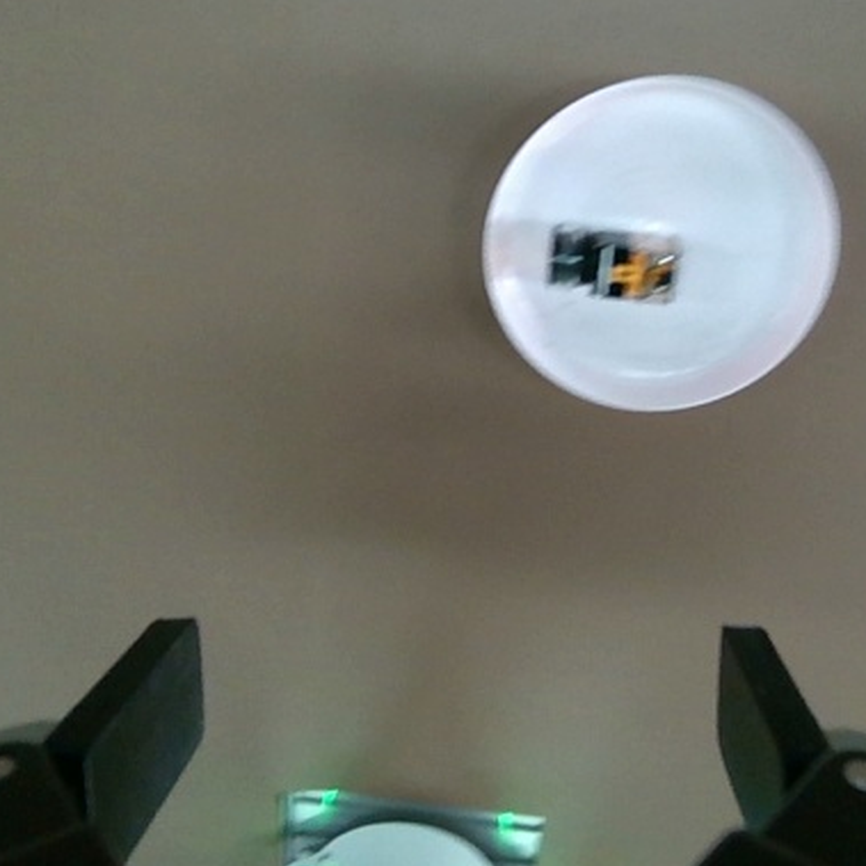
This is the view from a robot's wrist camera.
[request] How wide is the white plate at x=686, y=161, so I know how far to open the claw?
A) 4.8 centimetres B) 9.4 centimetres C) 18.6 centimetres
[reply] C)
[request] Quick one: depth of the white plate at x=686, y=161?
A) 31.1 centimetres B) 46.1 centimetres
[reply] B)
